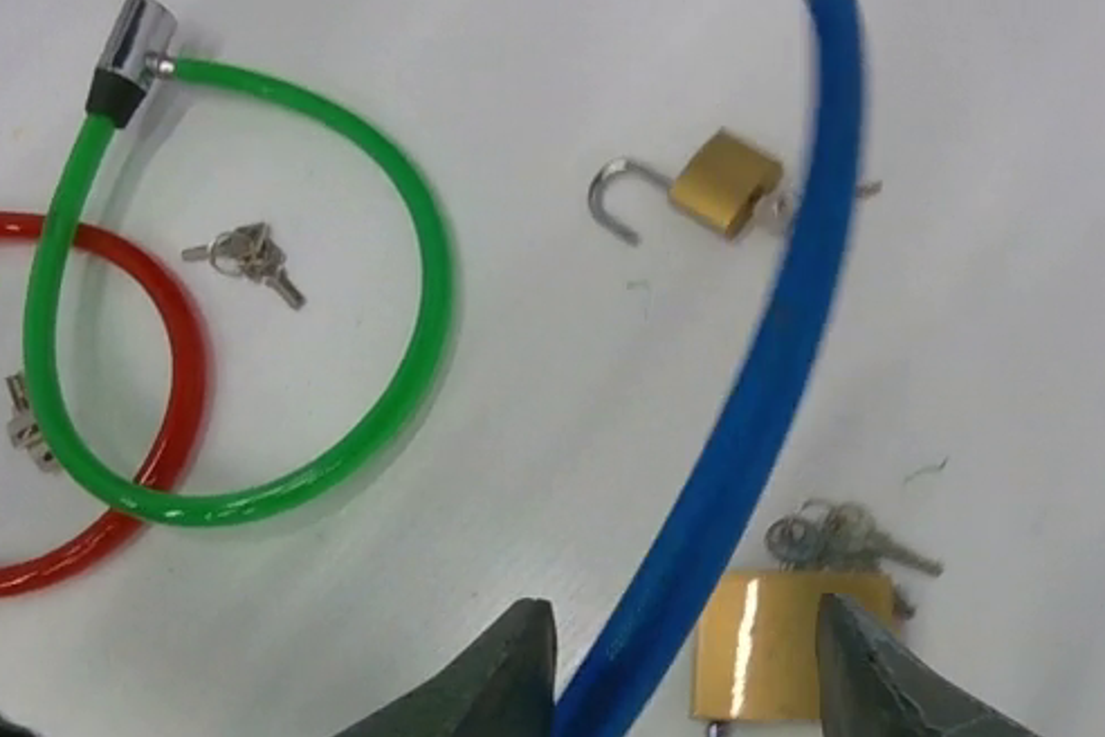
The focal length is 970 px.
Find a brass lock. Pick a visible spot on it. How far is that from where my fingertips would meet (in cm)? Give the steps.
Where the fingertips would meet: pixel (687, 616), depth ≈ 15.0 cm
Brass lock: pixel (760, 677), depth ≈ 32.1 cm
Forward = object depth - fingertip depth = 32.1 - 15.0 = 17.1 cm
Right of the fingertips ≈ 2.2 cm
Down from the fingertips ≈ 4.0 cm
Distance = √(forward² + right² + down²) = √(17.1² + 2.2² + 4.0²) = 17.7 cm
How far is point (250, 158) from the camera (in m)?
0.441
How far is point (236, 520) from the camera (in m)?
0.371
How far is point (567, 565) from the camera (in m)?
0.360
